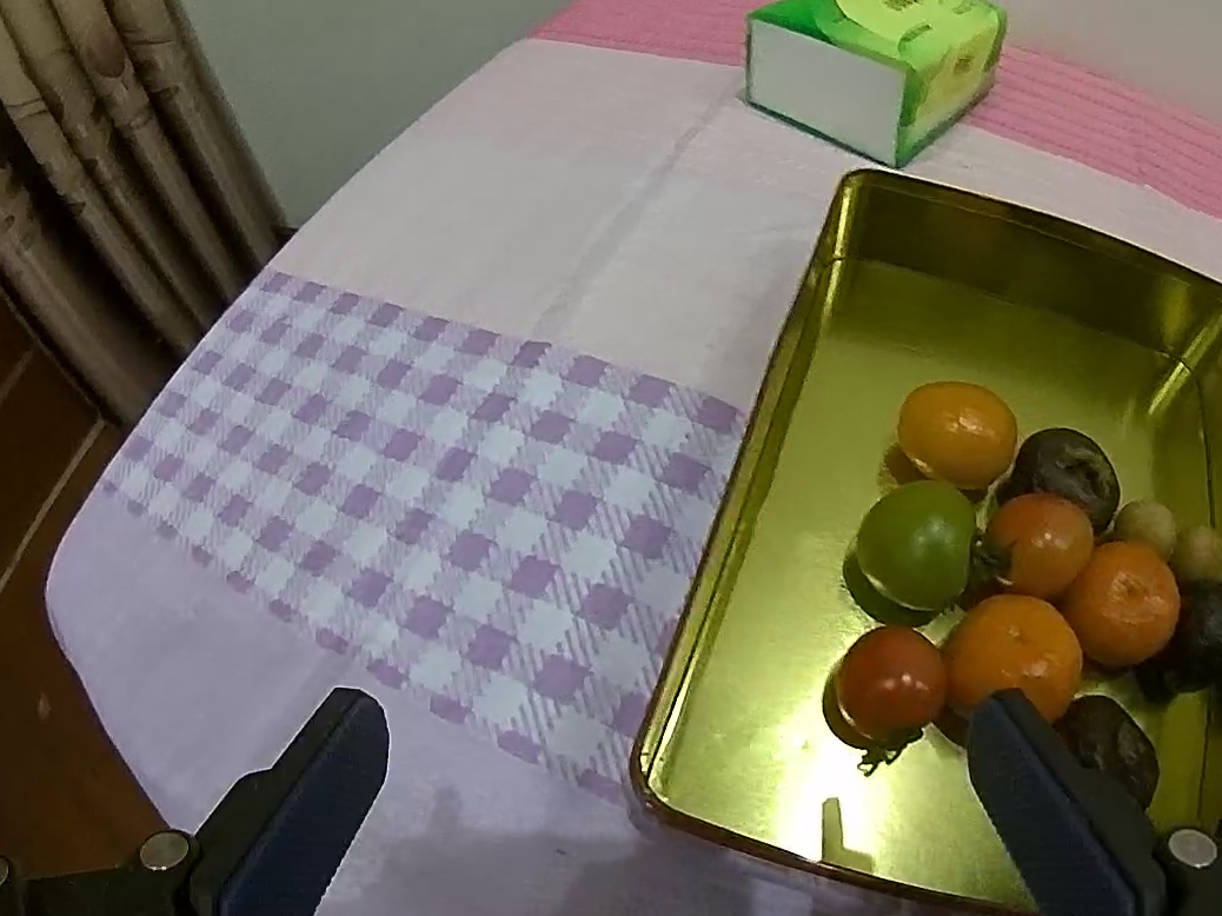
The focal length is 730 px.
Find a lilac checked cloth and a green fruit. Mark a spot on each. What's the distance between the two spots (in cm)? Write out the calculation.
Lilac checked cloth: at (398, 443), depth ≈ 25.3 cm
Green fruit: at (915, 544), depth ≈ 19.4 cm
Difference in the image plane ≈ 17.2 cm
Depth difference = 25.3 - 19.4 = 5.9 cm
Total distance = √(difference in the image plane² + depth difference²) = √(17.2² + 5.9²) = 18.2 cm
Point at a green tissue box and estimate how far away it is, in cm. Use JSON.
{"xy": [876, 60], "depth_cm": 28.6}
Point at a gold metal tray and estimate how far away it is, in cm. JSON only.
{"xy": [775, 397], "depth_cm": 20.4}
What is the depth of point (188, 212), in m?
0.804
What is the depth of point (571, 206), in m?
0.317
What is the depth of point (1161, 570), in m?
0.182
